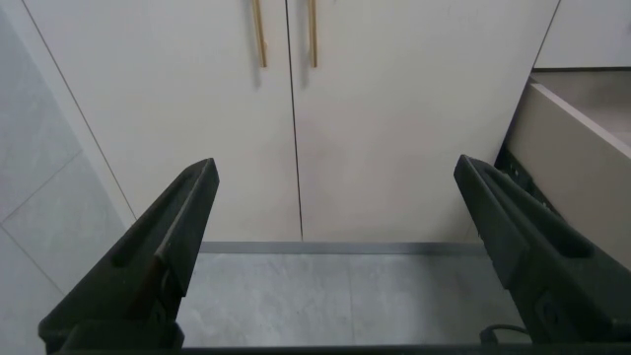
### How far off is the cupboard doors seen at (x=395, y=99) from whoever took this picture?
The depth is 53.3 cm.

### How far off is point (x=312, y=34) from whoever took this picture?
The depth is 44.5 cm.

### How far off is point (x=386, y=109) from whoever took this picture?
The depth is 54.7 cm.

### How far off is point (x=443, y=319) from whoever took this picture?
The depth is 72.8 cm.

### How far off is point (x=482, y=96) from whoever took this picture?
The depth is 52.5 cm.

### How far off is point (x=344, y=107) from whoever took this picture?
The depth is 54.6 cm.

